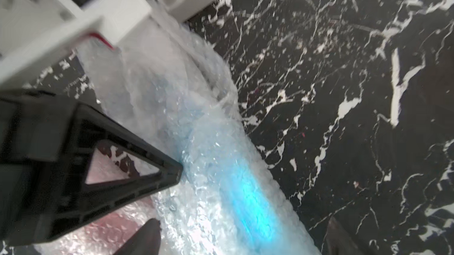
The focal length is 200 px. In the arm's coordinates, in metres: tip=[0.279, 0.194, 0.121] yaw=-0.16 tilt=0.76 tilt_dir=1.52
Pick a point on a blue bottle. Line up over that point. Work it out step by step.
Blue bottle: at (255, 196)
Where the gripper would land: (254, 211)
Gap right in the image ~ 0.002 m
Gap up in the image ~ 0.009 m
Image right, in the arm's axes = (cos(yaw), sin(yaw)) = (cos(-0.16), sin(-0.16)) = (0.987, -0.159)
Image up, in the arm's axes = (-sin(yaw), cos(yaw)) = (0.159, 0.987)
Move = gap right * image right + gap up * image up = 0.002 * (0.987, -0.159) + 0.009 * (0.159, 0.987) = (0.003, 0.009) m
New position = tip + move = (0.279, 0.194) + (0.003, 0.009) = (0.282, 0.203) m
Distance to move = sqrt(0.003**2 + 0.009**2) = 0.009 m
Lined up to begin with (within 0.02 m)? 0.009 < 0.02, so yes
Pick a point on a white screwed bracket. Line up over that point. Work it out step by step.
White screwed bracket: at (57, 21)
Where the gripper would land: (254, 211)
Gap right in the image ~ -0.097 m
Gap up in the image ~ 0.096 m
Image right, in the arm's axes = (cos(yaw), sin(yaw)) = (cos(-0.16), sin(-0.16)) = (0.987, -0.159)
Image up, in the arm's axes = (-sin(yaw), cos(yaw)) = (0.159, 0.987)
Move = gap right * image right + gap up * image up = -0.097 * (0.987, -0.159) + 0.096 * (0.159, 0.987) = (-0.080, 0.110) m
New position = tip + move = (0.279, 0.194) + (-0.080, 0.110) = (0.199, 0.304) m
Distance to move = sqrt((-0.080)**2 + 0.110**2) = 0.136 m
Lined up to begin with (within 0.02 m)? 0.136 >= 0.02, so no
